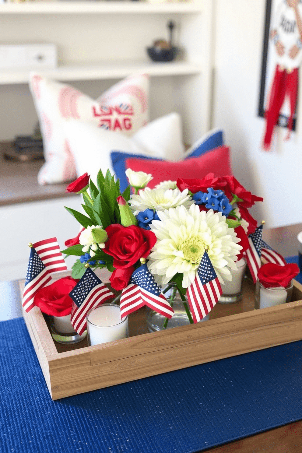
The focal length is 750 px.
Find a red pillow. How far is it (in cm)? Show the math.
Position in the image: (184, 167)
Edges: (127, 168), (229, 162)
Size in pixels = √((229 − 127)² + (168 − 162)²) = 102 px
Physical size ≈ 29.4 cm
Distance = focal length × physical size / size in pixels = 750 × 29.4 / 102 = 216.2 cm
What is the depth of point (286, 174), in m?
2.412
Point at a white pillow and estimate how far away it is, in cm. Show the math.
Position in the image: (84, 108)
Edges: (43, 137), (148, 86)
Size in pixels = √((148 − 43)² + (137 − 86)²) = 117 px
Physical size ≈ 39.0 cm
Distance = focal length × physical size / size in pixels = 750 × 39.0 / 117 = 250.0 cm
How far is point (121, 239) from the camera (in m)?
1.389
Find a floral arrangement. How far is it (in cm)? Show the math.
Position in the image: (161, 227)
Edges: (65, 242), (255, 224)
Size in pixels = √((255 − 65)² + (242 − 224)²) = 191 px
Physical size ≈ 36.0 cm
Distance = focal length × physical size / size in pixels = 750 × 36.0 / 191 = 141.4 cm
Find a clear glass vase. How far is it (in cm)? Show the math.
Position in the image: (177, 308)
Edges: (149, 330), (187, 298)
Size in pixels = √((187 − 149)² + (330 − 298)²) = 50 px
Physical size ≈ 9.9 cm
Distance = focal length × physical size / size in pixels = 750 × 9.9 / 50 = 148.5 cm
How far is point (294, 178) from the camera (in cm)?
237.0
